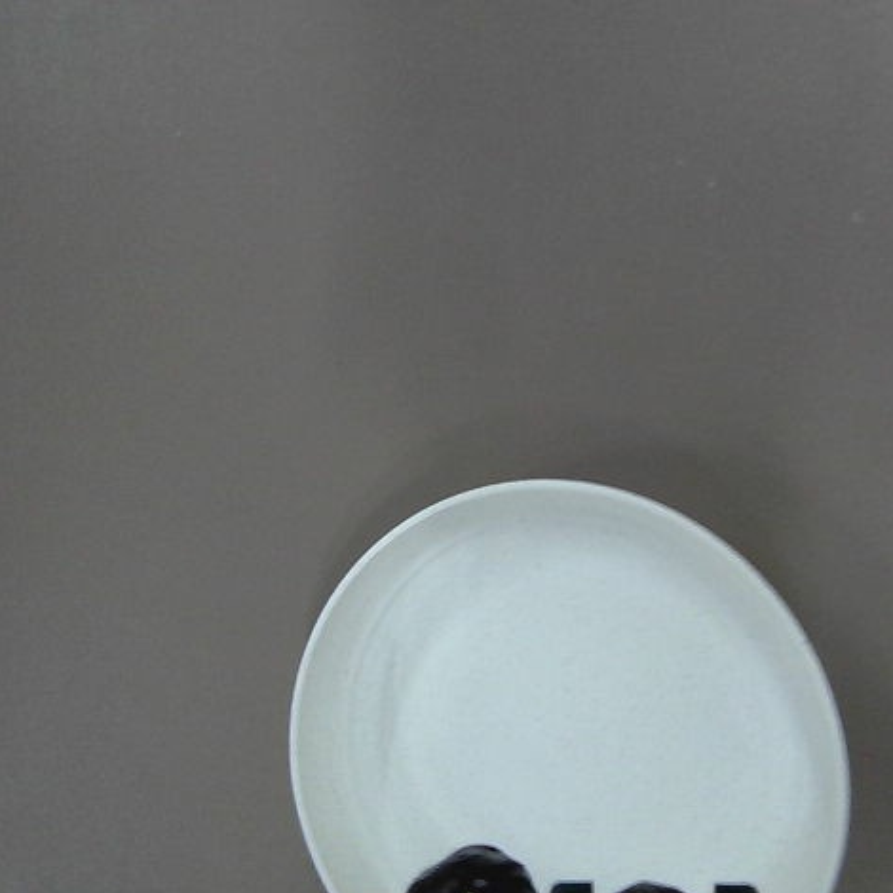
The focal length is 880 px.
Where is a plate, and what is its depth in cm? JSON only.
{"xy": [551, 675], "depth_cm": 32.5}
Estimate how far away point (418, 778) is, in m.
0.34
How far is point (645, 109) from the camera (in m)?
0.32
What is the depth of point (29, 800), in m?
0.38
